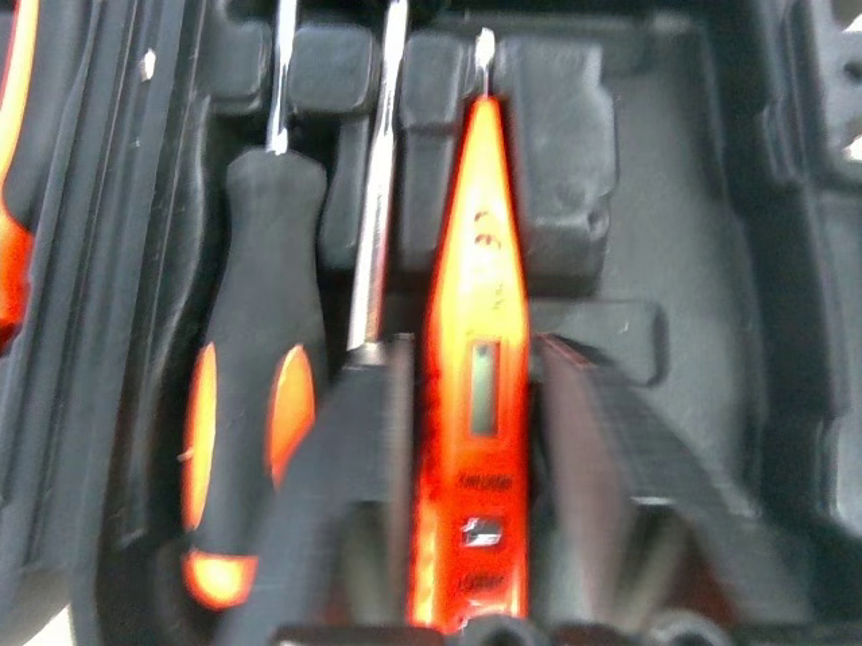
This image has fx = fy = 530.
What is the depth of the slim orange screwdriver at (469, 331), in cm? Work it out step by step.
Real size: about 2.0 cm
Edge pixels: (426, 330), (529, 334)
Apparent size = sqrt((529 - 426)^2 + (334 - 330)^2) = 103 px
Distance = focal length * real size / apparent size = 530 * 2.0 / 103 = 10.3 cm
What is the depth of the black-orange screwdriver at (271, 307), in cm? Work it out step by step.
Real size: about 2.1 cm
Edge pixels: (216, 298), (321, 315)
Apparent size = sqrt((321 - 216)^2 + (315 - 298)^2) = 106 px
Distance = focal length * real size / apparent size = 530 * 2.1 / 106 = 10.5 cm
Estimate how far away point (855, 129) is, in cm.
10.2
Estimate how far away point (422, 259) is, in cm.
11.2
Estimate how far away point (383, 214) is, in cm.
11.2
